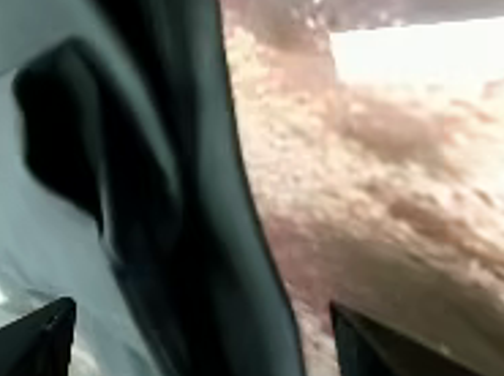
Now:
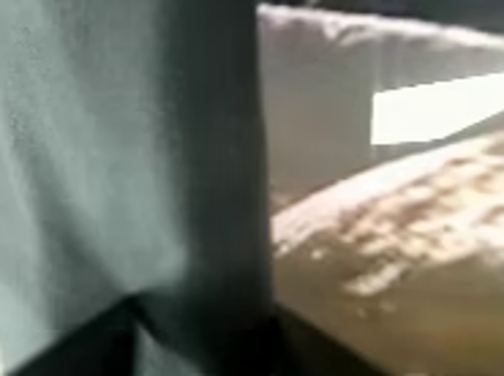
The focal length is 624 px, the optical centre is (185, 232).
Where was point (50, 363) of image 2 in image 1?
on the gripper
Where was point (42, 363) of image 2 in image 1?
on the gripper
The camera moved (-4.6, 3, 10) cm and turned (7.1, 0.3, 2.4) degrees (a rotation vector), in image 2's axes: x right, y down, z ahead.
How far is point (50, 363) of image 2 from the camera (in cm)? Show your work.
In image 1: it moves with the camera, so can't triangulate
Depth by eye ≈ 12.1 cm
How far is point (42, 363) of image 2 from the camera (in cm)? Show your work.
In image 1: it moves with the camera, so can't triangulate
Depth by eye ≈ 12.0 cm
